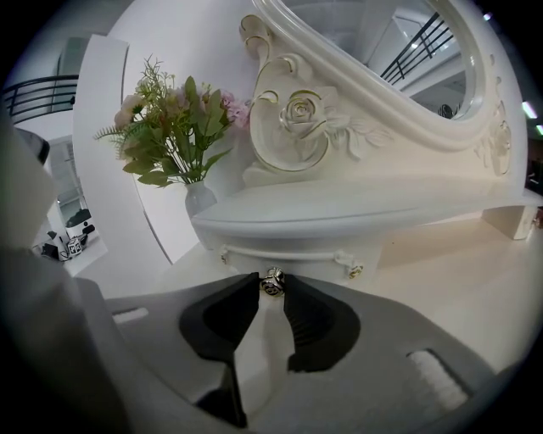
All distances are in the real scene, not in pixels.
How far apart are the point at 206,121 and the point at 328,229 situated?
21.0cm

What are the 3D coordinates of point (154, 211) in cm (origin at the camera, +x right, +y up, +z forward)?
(-49.3, 0.0, 42.9)

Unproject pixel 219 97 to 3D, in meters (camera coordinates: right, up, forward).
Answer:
(-0.074, 0.160, 0.138)

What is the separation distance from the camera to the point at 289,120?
14.6 centimetres

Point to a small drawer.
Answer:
[298,254]

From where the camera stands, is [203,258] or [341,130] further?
[203,258]

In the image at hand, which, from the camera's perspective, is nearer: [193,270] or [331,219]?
[331,219]

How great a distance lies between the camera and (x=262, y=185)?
216 mm

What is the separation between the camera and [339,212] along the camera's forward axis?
7.6cm

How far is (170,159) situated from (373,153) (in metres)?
0.300

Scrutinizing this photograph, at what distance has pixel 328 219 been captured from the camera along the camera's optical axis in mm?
72

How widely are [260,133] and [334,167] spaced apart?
0.122 meters

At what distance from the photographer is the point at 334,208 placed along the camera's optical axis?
0.083 m

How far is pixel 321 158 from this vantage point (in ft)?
0.551

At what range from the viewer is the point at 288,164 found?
185mm

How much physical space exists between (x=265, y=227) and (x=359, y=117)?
192 mm

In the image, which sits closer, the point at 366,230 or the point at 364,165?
the point at 366,230

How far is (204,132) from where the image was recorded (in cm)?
16.5

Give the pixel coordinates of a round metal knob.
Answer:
[272,281]
